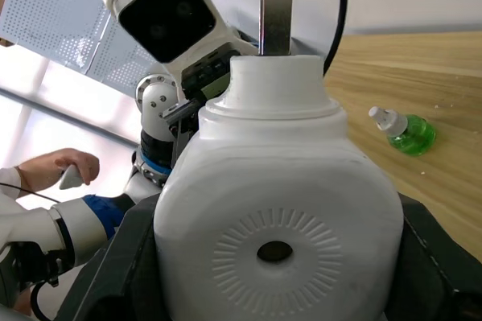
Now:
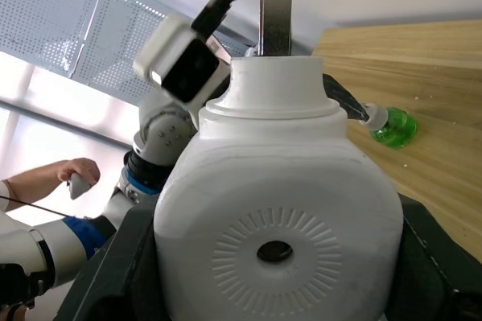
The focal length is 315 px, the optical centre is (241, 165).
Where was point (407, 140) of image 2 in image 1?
[425, 148]
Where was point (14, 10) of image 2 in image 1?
[34, 5]
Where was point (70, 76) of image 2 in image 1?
[85, 73]
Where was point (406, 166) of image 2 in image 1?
[424, 173]
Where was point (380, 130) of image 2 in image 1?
[398, 137]
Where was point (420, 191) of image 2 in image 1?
[438, 199]
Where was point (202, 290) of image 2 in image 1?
moved
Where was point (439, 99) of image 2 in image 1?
[460, 108]
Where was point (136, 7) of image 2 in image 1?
hidden
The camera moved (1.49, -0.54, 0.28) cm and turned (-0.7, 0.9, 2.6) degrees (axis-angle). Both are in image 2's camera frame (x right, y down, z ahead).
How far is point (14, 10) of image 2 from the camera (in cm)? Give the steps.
Same point in image 1: (34, 5)
Lens distortion: too large to triangulate
Depth ≈ 105.2 cm
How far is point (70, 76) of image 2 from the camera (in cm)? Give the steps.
Same point in image 1: (85, 73)
Lens distortion: small
Without the rotation = (85, 73) rotated by (0.7, -0.9, -2.6) degrees = (74, 75)
Shift in x = 74 - 70 = 4 px, too small to triangulate
Depth ≈ 117.8 cm
